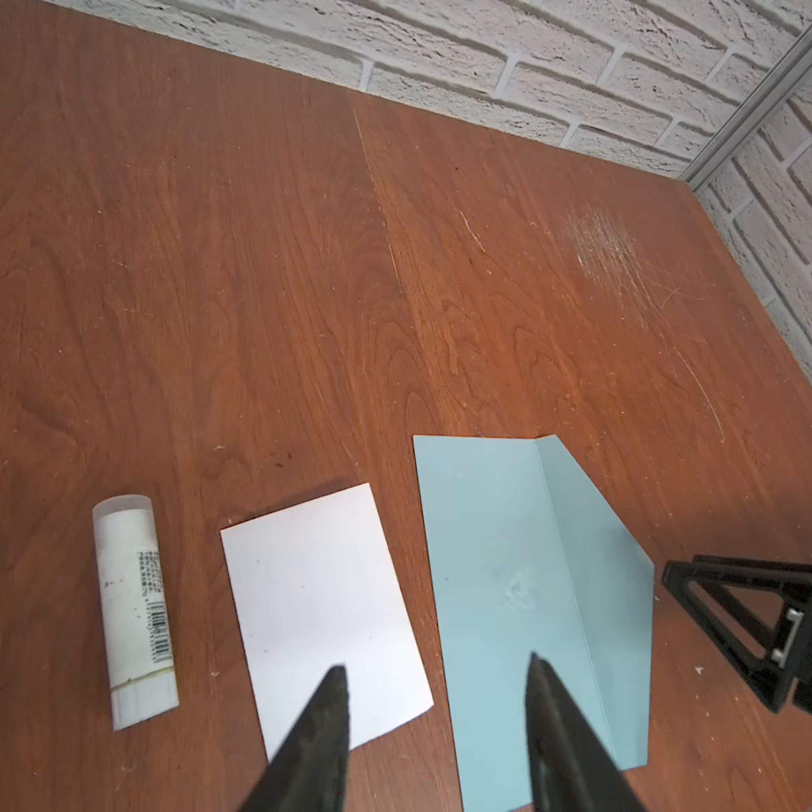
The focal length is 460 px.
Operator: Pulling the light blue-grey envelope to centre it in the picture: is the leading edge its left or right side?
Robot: left
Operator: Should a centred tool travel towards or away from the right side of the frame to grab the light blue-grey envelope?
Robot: towards
